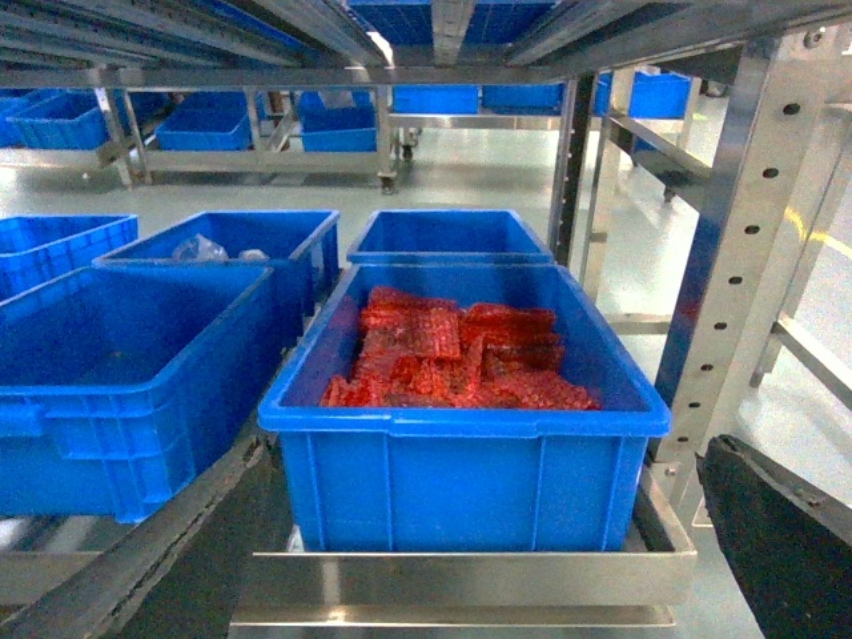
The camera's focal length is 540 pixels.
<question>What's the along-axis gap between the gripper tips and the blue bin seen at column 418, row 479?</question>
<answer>26.3 cm from the fingertips.</answer>
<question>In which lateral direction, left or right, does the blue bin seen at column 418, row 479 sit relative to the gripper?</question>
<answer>For the blue bin seen at column 418, row 479, it's left.</answer>
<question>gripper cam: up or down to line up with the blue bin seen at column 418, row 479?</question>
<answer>Move the hand down.</answer>
